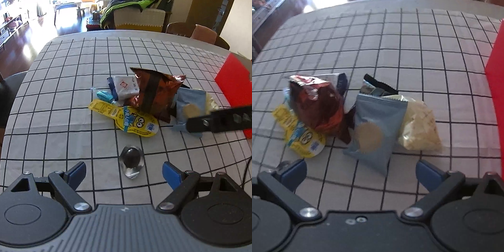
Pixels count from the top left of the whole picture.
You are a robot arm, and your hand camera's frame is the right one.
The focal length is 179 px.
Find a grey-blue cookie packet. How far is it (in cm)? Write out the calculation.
Pixel: (375, 131)
Edges: (364, 164), (383, 97)
Span in pixels = sqrt((383 - 364)^2 + (164 - 97)^2) = 70 px
True span: about 8.3 cm
Distance from the camera = focal length * true span / span in pixels = 179 * 8.3 / 70 = 21.2 cm
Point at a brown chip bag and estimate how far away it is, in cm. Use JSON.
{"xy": [318, 107], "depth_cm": 18.3}
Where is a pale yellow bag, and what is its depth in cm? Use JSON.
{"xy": [419, 129], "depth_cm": 17.6}
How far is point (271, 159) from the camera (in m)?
0.25
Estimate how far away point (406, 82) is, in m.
0.26
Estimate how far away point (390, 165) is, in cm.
20.9
